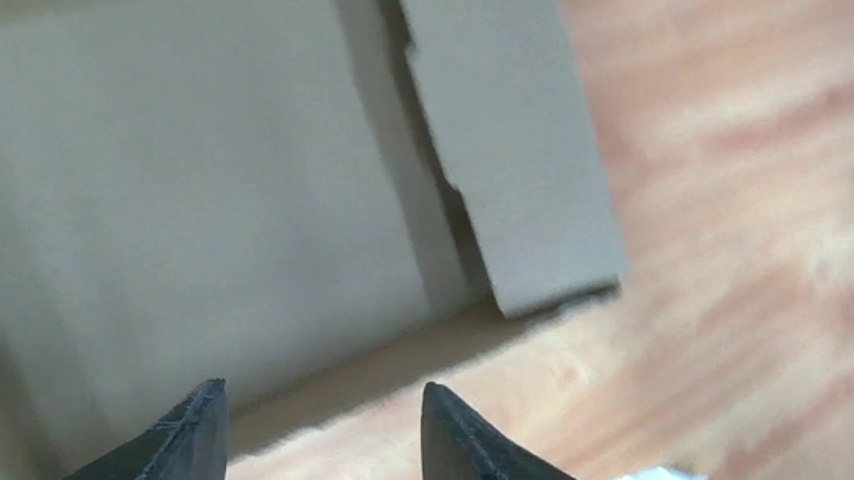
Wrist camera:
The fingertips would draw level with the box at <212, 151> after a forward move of 153 millimetres.
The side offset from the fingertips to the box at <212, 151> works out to 48 millimetres left.
